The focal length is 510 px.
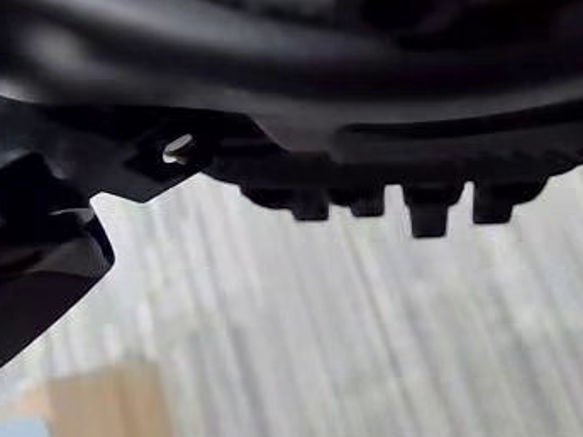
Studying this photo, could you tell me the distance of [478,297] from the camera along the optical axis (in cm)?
61.9

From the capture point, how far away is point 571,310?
0.563 metres

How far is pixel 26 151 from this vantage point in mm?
76

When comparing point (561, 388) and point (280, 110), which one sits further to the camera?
point (561, 388)

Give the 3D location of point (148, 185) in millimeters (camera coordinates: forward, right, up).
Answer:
(83, -22, 5)

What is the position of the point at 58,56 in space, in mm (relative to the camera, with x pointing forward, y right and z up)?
(59, -25, 17)

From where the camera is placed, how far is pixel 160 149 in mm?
76

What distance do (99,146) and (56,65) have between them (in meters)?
0.016

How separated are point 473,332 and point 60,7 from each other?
0.631 meters

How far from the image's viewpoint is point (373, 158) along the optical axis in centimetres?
7.1

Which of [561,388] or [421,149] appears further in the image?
[561,388]

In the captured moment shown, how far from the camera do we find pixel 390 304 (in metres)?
0.677

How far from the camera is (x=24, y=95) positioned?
0.065m

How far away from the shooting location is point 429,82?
55mm

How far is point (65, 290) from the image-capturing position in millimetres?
92

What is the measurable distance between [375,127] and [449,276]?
62.0cm

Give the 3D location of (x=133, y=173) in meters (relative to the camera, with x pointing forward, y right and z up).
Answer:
(0.080, -0.023, 0.007)

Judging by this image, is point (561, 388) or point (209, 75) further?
point (561, 388)
